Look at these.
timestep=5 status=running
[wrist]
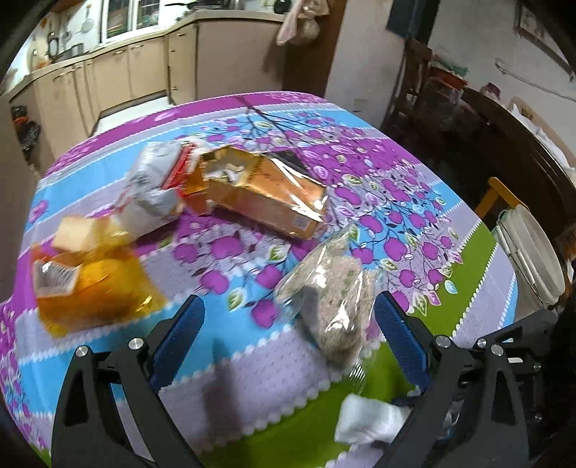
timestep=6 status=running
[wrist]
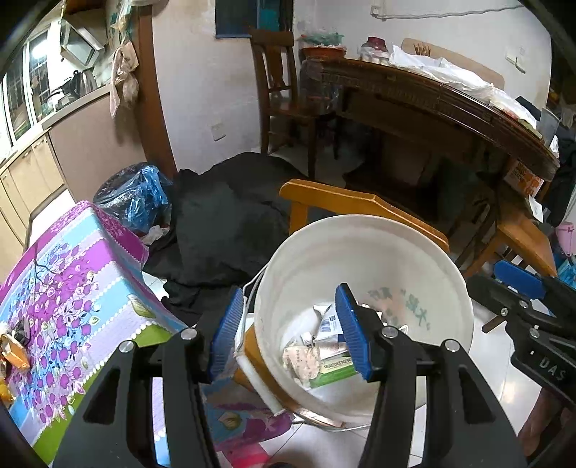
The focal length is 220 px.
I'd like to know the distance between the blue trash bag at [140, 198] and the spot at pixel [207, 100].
The estimated distance from the spot at pixel [207, 100] to the blue trash bag at [140, 198] is 62.5 cm.
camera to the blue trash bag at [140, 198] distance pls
From the lens, the blue trash bag at [140, 198] is about 76.4 cm away.
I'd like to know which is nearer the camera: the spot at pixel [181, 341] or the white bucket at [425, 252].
Between the white bucket at [425, 252] and the spot at pixel [181, 341], the nearer to the camera turns out to be the spot at pixel [181, 341].
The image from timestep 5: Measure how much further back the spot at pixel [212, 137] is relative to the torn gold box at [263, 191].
Depth-wise, the spot at pixel [212, 137] exceeds the torn gold box at [263, 191] by 9.2 cm.
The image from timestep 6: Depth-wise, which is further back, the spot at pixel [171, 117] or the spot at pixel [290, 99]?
Depth comparison of the spot at pixel [171, 117] and the spot at pixel [290, 99]: the farther is the spot at pixel [290, 99].
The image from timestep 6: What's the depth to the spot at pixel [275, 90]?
The range from the camera to the spot at pixel [275, 90] is 122.4 cm.
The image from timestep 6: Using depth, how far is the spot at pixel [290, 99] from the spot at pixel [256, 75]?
Straight-line distance, the spot at pixel [290, 99] to the spot at pixel [256, 75]: 35.8 cm.
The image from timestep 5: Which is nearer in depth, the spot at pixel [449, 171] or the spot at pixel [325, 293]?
When the spot at pixel [449, 171] and the spot at pixel [325, 293] are compared by distance to the camera, the closer is the spot at pixel [325, 293].
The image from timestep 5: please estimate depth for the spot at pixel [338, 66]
Along the camera's viewing axis, the spot at pixel [338, 66] is 84.2 cm out.
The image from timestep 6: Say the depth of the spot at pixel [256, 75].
The depth of the spot at pixel [256, 75] is 110.0 cm.
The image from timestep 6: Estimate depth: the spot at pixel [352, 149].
From where the picture was taken, the spot at pixel [352, 149] is about 142.4 cm away.
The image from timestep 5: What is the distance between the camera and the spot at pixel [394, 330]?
The image puts the spot at pixel [394, 330] at a depth of 8.4 cm.
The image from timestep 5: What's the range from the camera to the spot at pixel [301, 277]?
The spot at pixel [301, 277] sits 11.4 cm from the camera.
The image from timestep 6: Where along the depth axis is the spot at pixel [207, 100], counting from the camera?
The image puts the spot at pixel [207, 100] at a depth of 95.2 cm.
